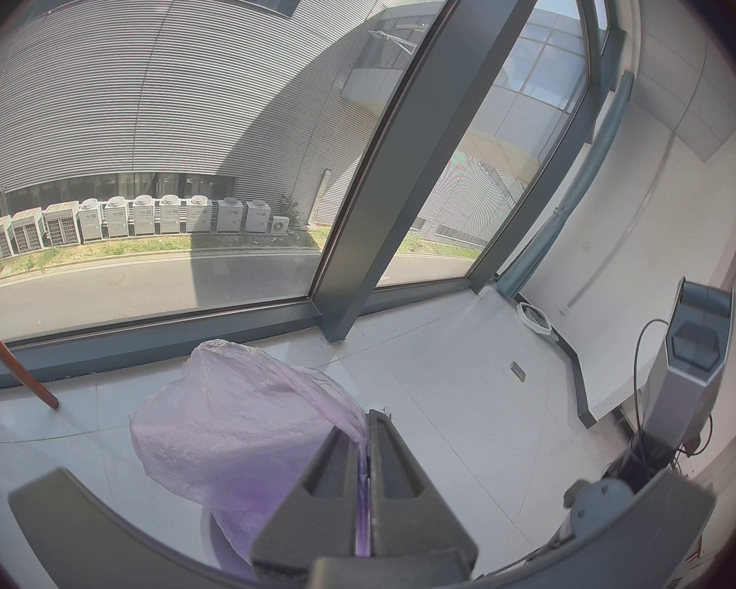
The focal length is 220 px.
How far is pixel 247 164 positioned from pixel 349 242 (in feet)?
0.971

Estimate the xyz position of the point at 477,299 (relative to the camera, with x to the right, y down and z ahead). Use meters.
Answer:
(0.880, 0.035, 1.670)

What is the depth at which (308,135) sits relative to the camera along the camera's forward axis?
37.7 centimetres

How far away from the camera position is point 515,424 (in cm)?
75.5

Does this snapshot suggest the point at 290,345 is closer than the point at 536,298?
Yes

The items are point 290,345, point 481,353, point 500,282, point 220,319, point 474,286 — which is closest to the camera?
point 220,319

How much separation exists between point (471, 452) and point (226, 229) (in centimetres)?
92.2

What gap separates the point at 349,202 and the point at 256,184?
0.755ft

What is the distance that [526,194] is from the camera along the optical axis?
53.51 inches

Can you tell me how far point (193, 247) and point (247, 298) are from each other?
0.699ft

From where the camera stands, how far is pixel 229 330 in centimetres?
48.4

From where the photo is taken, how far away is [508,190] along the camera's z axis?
1170mm

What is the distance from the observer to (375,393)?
60.9cm

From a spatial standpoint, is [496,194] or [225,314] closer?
[225,314]

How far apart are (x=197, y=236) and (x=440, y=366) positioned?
88.3cm

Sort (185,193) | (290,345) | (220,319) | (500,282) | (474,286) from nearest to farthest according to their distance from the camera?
1. (185,193)
2. (220,319)
3. (290,345)
4. (474,286)
5. (500,282)

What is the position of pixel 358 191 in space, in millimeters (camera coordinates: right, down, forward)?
(-22, -250, 510)

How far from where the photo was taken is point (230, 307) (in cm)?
53.2

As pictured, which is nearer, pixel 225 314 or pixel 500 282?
pixel 225 314

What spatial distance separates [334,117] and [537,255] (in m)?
2.329

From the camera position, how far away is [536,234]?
74.91 inches

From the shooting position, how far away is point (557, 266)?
6.718 ft

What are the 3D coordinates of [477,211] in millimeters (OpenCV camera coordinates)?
(593, -451, 1091)
